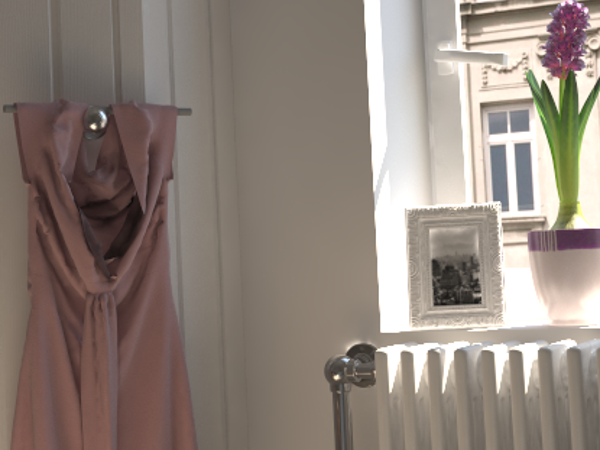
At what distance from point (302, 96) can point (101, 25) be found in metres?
0.41

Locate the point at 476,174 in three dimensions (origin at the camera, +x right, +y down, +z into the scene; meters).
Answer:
(0.35, -0.10, 2.49)

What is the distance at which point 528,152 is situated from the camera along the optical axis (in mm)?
2437

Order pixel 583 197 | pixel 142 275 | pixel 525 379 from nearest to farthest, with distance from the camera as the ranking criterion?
pixel 525 379 → pixel 142 275 → pixel 583 197

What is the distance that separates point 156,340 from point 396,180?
552 mm

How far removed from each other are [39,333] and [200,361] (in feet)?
1.13

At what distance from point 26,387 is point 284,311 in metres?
0.53

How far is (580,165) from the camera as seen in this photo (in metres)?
2.39

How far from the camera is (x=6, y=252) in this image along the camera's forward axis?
7.04 ft

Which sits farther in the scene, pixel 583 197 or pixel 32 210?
pixel 583 197

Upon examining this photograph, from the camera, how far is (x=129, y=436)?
2171 mm

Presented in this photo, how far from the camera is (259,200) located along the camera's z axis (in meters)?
2.44

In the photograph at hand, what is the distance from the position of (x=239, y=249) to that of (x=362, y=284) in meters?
0.27

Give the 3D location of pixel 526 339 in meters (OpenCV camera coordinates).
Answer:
(0.39, 0.19, 2.18)

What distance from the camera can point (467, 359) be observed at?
6.77 feet

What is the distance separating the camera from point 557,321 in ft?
7.27

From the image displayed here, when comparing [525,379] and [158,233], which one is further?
[158,233]

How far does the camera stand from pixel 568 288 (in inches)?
85.7

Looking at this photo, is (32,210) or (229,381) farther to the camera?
(229,381)

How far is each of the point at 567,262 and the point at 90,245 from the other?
0.80m

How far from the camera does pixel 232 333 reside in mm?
2418

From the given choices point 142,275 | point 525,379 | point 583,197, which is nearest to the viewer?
point 525,379

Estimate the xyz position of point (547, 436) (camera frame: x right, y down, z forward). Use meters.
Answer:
(0.39, 0.33, 1.99)
